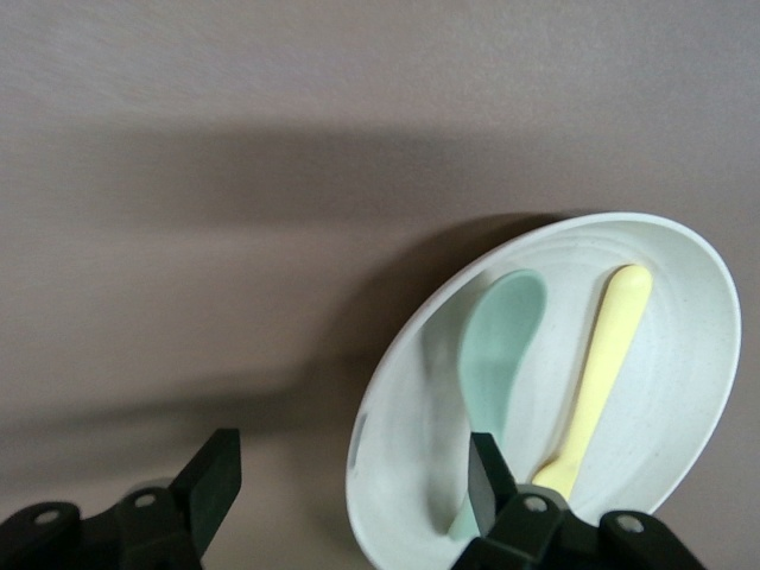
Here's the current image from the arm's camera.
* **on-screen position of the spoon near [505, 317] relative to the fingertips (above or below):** above
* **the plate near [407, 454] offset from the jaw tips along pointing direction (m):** 0.042
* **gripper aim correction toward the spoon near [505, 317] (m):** right 0.057 and up 0.050
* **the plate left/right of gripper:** right
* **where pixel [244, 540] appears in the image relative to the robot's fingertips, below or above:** below
